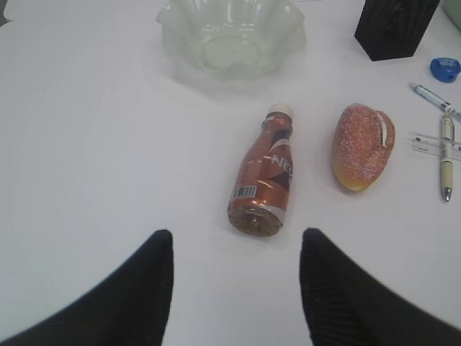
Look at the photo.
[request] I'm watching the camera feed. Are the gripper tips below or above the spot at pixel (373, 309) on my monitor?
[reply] above
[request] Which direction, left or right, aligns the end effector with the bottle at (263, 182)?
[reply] right
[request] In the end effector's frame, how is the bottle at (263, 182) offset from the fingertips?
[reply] right: 2.8 cm, down: 7.0 cm and forward: 21.3 cm
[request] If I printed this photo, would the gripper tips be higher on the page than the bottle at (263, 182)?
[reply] no
